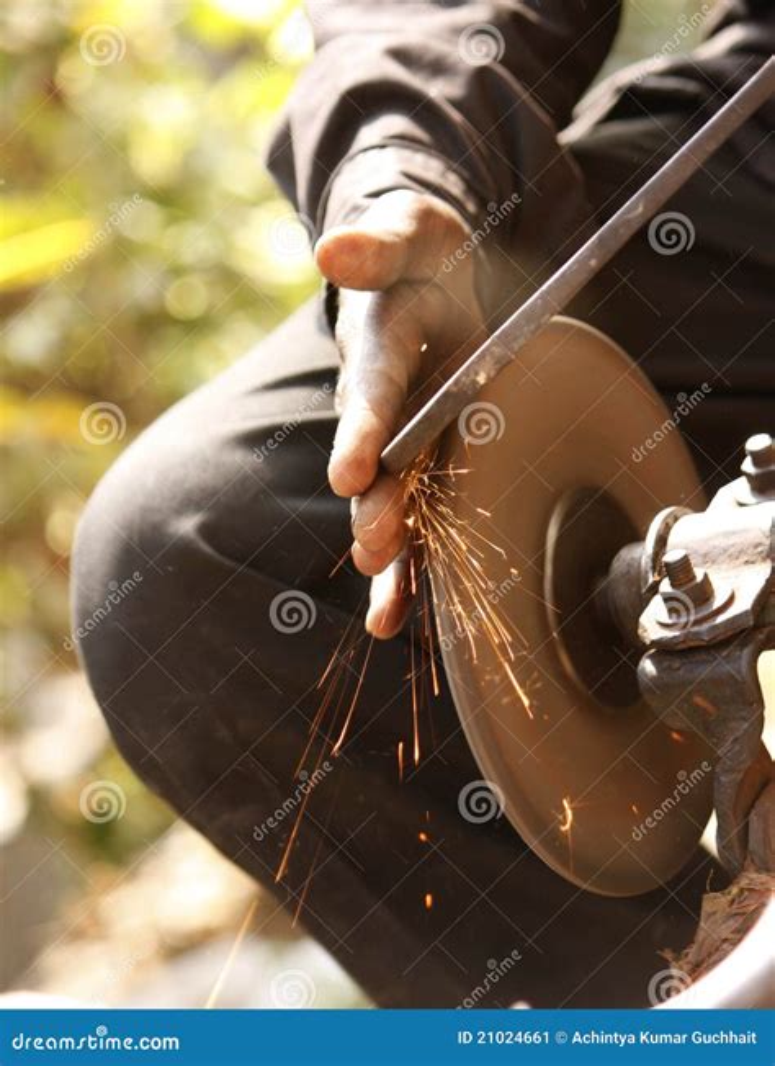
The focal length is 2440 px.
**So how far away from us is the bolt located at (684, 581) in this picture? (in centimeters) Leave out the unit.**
88.8

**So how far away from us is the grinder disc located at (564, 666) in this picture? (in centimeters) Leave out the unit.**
97.9

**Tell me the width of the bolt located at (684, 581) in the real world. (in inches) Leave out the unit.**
0.7

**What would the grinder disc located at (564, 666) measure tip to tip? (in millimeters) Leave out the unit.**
226

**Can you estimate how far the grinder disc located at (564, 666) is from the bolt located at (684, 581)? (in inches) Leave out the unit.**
4.1

